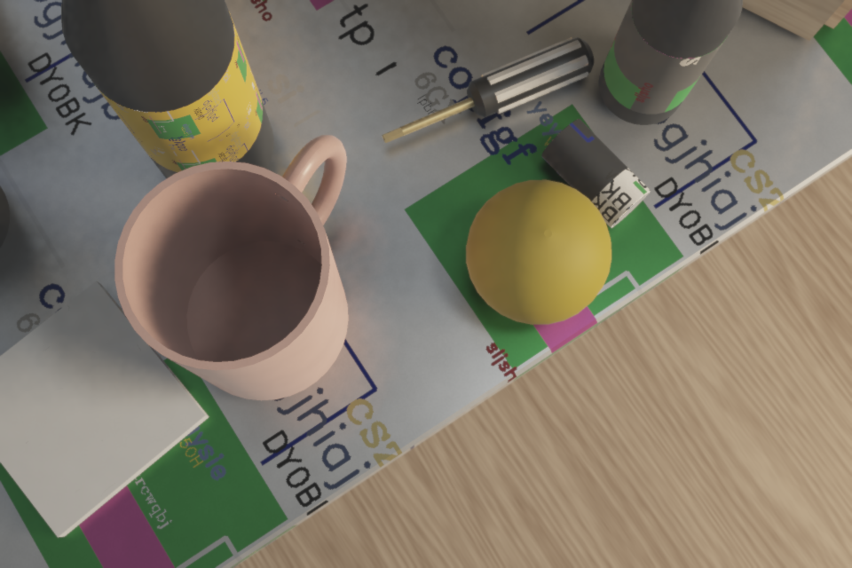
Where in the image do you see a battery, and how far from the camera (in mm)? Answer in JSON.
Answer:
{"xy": [595, 172], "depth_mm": 475}

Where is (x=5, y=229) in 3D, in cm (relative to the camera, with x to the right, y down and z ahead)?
(-20.7, -2.7, 48.7)

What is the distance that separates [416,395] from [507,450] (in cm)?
90.9

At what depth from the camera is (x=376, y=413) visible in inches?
18.65

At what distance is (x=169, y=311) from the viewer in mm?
441

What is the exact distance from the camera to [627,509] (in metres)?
1.346

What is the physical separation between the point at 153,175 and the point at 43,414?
0.128 metres

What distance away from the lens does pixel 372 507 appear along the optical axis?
4.402ft

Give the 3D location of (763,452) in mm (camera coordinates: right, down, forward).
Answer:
(466, 232, 1366)

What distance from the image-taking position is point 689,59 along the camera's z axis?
0.432m

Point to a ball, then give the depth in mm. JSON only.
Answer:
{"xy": [539, 252], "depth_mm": 424}

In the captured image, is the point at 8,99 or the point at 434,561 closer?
the point at 8,99

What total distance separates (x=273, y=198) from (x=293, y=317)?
8.8 centimetres

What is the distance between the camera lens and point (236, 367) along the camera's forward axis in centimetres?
36.4

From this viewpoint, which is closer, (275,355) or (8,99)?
(275,355)

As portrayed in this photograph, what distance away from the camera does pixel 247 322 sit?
1.568 feet

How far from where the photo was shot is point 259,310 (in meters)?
0.479

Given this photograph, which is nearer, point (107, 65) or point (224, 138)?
point (107, 65)

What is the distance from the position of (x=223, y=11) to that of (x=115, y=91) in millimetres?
50
